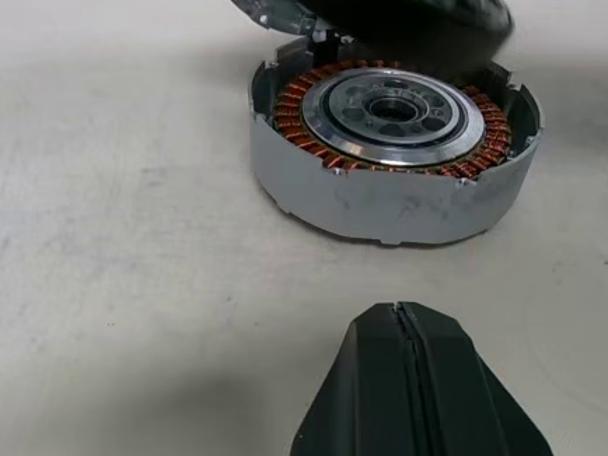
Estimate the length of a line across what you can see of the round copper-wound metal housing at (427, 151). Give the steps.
True span ≈ 8.3 cm
Opposite edges: (252, 120), (529, 170)
Apparent span = √((529 - 252)² + (170 - 120)²) = 281 px
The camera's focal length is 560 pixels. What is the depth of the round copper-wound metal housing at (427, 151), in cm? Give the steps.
Distance from the camera = focal length · true span / apparent span = 560 · 8.3 / 281 = 16.5 cm
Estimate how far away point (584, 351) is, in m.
0.144
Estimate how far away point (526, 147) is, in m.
0.168
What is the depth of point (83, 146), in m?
0.187
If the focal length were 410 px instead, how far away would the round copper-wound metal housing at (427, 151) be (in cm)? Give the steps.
Distance from the camera = focal length · true span / apparent span = 410 · 8.3 / 281 = 12.1 cm
